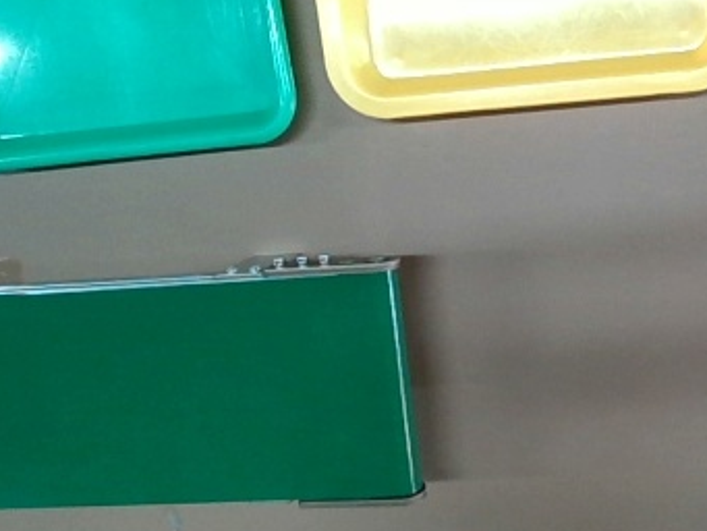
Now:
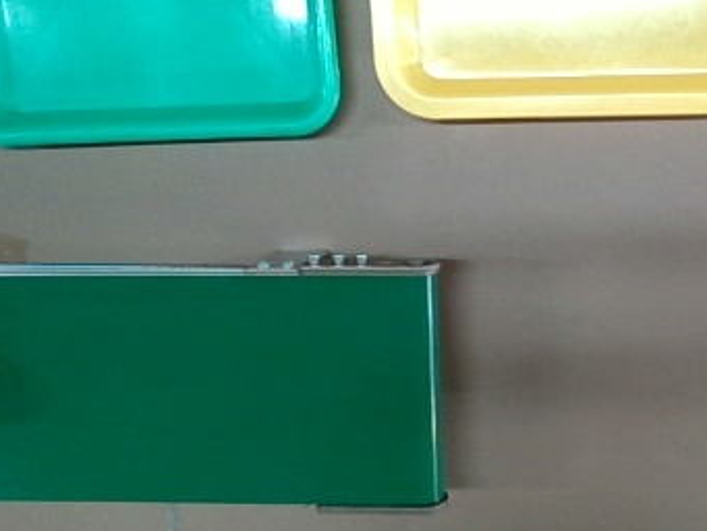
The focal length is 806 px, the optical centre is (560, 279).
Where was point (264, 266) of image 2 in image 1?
[232, 272]
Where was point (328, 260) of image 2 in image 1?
[292, 262]
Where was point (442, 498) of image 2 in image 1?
[420, 490]
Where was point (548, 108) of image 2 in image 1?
[498, 100]
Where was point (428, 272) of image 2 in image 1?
[387, 268]
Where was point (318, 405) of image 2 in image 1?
[291, 404]
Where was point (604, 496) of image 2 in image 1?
[587, 483]
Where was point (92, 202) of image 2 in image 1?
[76, 220]
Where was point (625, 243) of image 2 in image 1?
[587, 229]
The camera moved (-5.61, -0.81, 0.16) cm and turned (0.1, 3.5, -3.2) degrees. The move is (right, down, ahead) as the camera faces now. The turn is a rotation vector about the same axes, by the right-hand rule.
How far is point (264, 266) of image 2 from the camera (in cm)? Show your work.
In image 1: (232, 272)
Lens distortion: small
Corrected for the turn = (232, 272) rotated by (-0.1, -3.5, 3.2) degrees = (174, 253)
Parallax in x = 174 - 264 = -90 px
Pixels from centre = 174 - 560 = -386 px
Depth = (focal length * move right - pixels from centre * move ahead) / parallax = (806 * (-5.61) - (-386) * 0.16) / (-90) = (-4521.66 - (-61.76)) / (-90) = -4459.9 / (-90) = 49.6 cm
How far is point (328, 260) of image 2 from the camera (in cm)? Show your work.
In image 1: (292, 262)
Lens distortion: small
Corrected for the turn = (292, 262) rotated by (-0.1, -3.5, 3.2) degrees = (238, 246)
Parallax in x = 238 - 328 = -90 px
Pixels from centre = 238 - 560 = -322 px
Depth = (focal length * move right - pixels from centre * move ahead) / parallax = (806 * (-5.61) - (-322) * 0.16) / (-90) = (-4521.66 - (-51.52)) / (-90) = -4470.14 / (-90) = 49.7 cm
